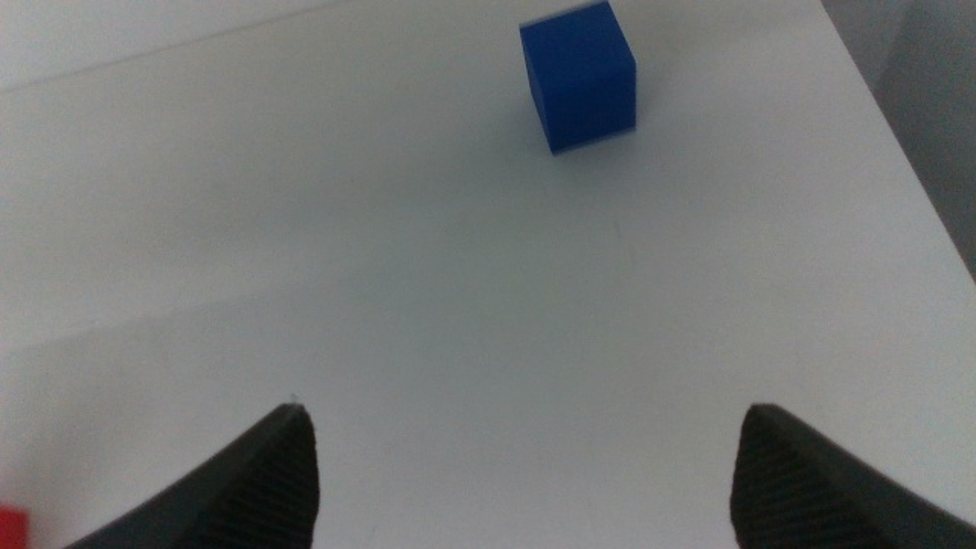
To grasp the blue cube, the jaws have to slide right.
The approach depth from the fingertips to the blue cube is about 27 cm.
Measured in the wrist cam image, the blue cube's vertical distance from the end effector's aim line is 4 cm up.
